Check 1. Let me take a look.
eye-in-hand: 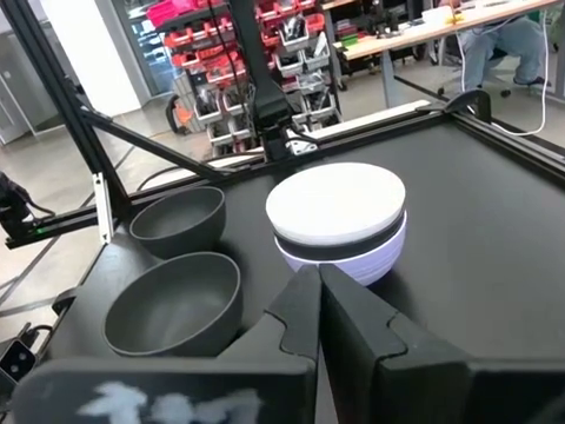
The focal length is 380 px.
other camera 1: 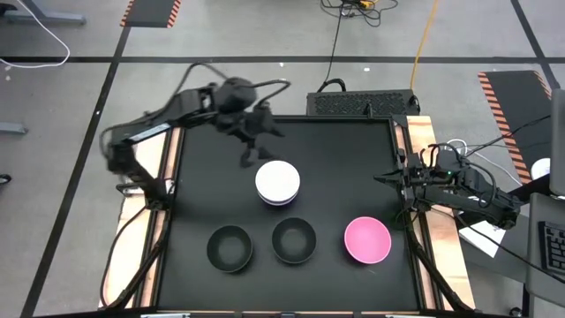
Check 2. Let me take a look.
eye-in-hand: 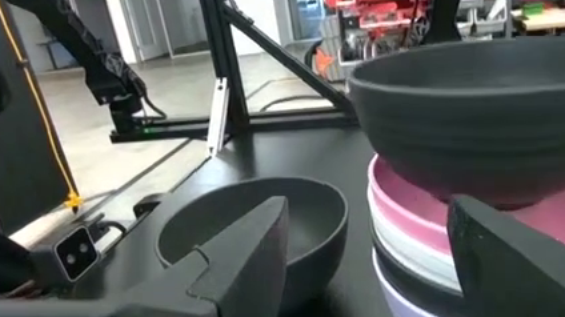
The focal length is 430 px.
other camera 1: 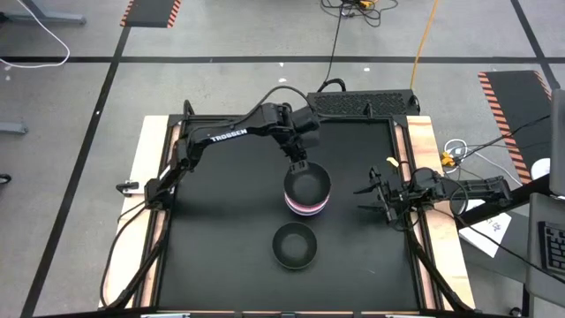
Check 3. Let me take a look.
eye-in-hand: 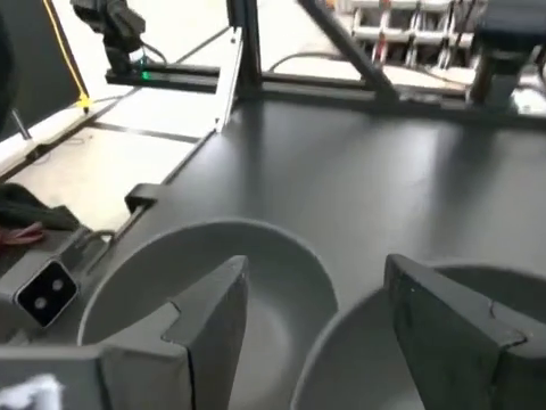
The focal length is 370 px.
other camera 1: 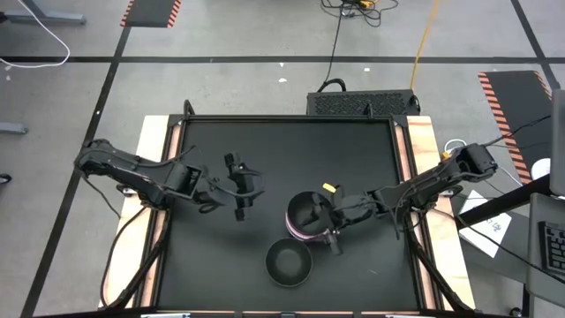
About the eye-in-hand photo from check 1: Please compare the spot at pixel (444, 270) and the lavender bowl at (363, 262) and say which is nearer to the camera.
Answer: The lavender bowl at (363, 262)
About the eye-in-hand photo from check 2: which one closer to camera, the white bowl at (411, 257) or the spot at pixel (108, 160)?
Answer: The white bowl at (411, 257)
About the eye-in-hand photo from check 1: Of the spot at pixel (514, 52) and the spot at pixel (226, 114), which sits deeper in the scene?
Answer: The spot at pixel (514, 52)
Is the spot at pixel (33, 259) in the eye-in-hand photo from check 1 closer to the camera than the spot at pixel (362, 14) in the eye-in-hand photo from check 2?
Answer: Nope
